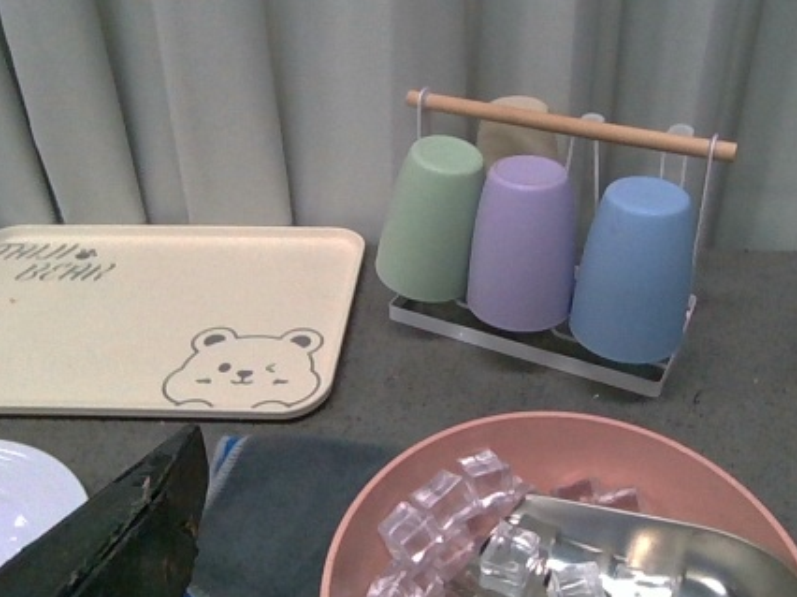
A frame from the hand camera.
Query: Compute the lateral displacement of the metal scoop at pixel x=588, y=586 from the center of the fingertips.
Result: right by 2.1 inches
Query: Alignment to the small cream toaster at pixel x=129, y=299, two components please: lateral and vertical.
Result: not in the image
